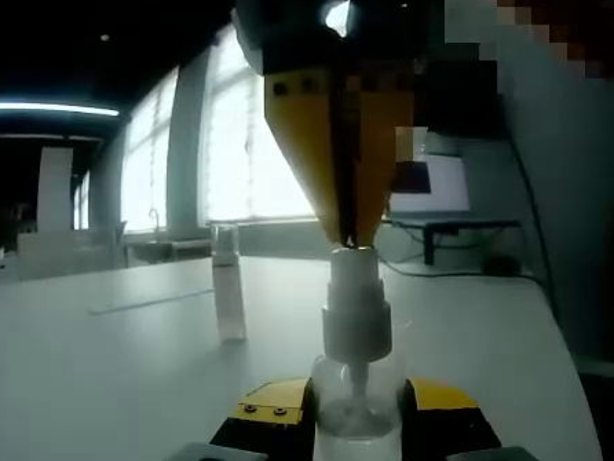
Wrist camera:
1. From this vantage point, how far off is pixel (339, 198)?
From the viewpoint of this photo, pixel (339, 198) is 0.089 m away.
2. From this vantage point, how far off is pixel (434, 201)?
From the viewpoint of this photo, pixel (434, 201) is 0.883 m away.
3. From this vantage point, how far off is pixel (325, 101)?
From the viewpoint of this photo, pixel (325, 101) is 0.083 m away.
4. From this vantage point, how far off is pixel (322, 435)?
From the viewpoint of this photo, pixel (322, 435) is 0.088 m away.
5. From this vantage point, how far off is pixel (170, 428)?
From the viewpoint of this photo, pixel (170, 428) is 0.133 m away.
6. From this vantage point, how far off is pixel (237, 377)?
From the viewpoint of this photo, pixel (237, 377) is 0.202 m away.
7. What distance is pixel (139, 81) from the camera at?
Relative to the camera, pixel (139, 81) sits at a depth of 2.669 m.
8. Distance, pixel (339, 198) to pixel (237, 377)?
A string stretched from pixel (339, 198) to pixel (237, 377) would measure 0.178 m.
